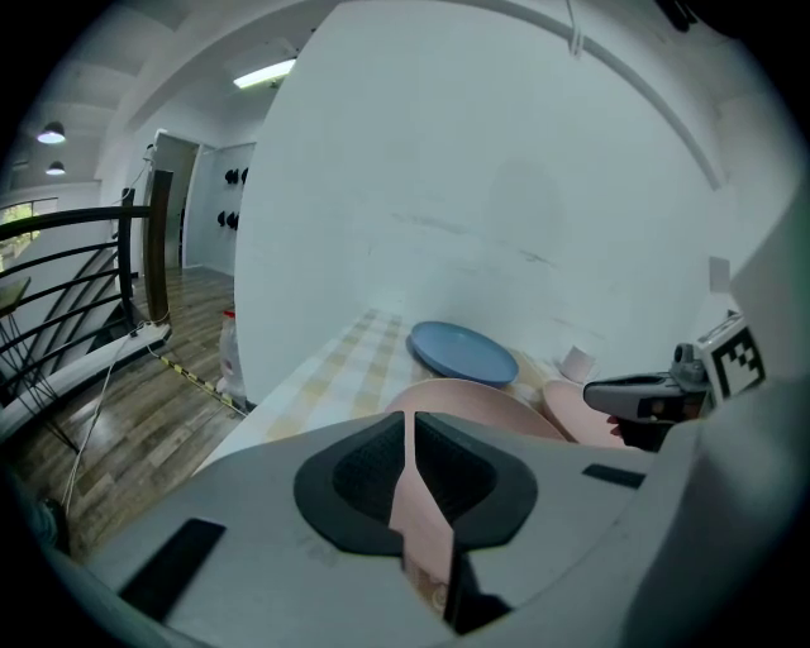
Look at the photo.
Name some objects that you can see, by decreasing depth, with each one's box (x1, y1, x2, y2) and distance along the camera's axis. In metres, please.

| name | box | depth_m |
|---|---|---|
| blue plate | [410, 321, 519, 387] | 0.426 |
| pink plate | [386, 378, 564, 440] | 0.246 |

